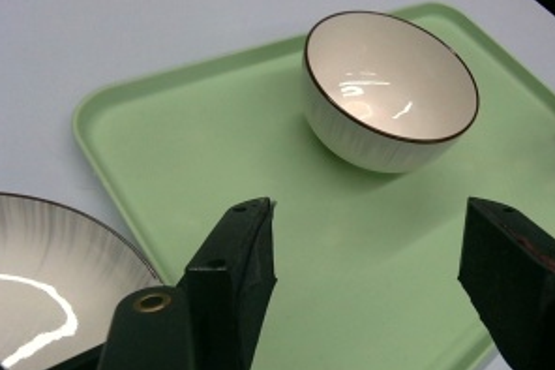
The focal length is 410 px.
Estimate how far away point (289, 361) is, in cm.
21.0
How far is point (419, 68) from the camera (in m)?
0.293
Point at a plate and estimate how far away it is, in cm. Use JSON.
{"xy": [15, 267], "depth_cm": 19.2}
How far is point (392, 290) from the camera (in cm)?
24.7
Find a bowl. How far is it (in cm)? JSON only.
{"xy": [392, 74], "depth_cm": 30.0}
